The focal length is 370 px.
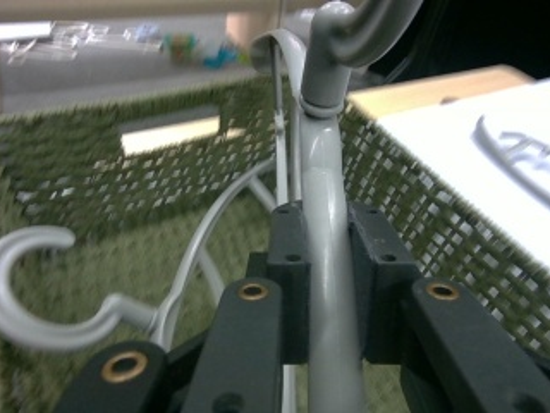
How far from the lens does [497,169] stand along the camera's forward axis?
462 mm

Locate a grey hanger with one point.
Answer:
(325, 258)

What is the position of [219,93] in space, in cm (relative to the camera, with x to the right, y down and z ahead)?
(-4.4, -9.0, 29.9)

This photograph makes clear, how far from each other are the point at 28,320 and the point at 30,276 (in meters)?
0.11

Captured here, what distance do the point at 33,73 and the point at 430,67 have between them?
5.522 feet

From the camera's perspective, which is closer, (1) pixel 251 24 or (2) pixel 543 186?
(2) pixel 543 186

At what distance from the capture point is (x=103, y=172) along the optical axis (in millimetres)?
294

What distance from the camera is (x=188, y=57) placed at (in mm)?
1867

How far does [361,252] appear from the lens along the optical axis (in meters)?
0.09

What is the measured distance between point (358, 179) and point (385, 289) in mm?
243

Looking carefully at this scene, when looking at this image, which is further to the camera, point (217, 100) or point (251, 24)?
point (251, 24)

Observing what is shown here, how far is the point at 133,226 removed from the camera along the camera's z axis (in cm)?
32.8

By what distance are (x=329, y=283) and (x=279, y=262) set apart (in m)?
0.02

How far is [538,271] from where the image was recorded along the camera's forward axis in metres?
0.20

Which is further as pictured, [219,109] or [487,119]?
[487,119]

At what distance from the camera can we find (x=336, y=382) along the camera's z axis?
7.6 cm

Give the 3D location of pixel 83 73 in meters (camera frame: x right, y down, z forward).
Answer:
(-0.851, -0.593, 1.692)

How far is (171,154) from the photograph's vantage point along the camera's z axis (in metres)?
0.32
